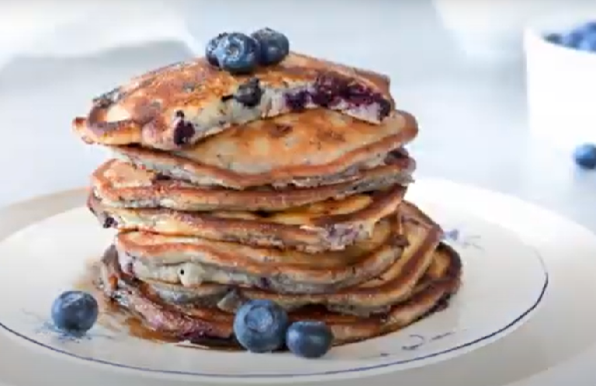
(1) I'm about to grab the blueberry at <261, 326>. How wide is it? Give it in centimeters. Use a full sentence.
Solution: The physical width of the blueberry at <261, 326> comes out to 1.6 centimeters.
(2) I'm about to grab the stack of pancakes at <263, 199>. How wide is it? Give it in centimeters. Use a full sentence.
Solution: The physical width of the stack of pancakes at <263, 199> comes out to 12.2 centimeters.
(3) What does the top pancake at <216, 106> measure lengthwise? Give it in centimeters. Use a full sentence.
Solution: In the real world, the longest dimension of the top pancake at <216, 106> is about 9.8 centimeters.
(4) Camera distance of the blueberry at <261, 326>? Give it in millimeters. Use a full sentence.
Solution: The z-distance from the camera to the blueberry at <261, 326> is 570 millimeters.
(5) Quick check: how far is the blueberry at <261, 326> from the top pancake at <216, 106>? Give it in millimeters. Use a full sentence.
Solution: The 3D distance between the blueberry at <261, 326> and the top pancake at <216, 106> comes to 70 millimeters.
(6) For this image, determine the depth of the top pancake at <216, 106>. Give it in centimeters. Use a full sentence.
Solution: Seen from the camera, the top pancake at <216, 106> lies at a depth of 58.9 centimeters.
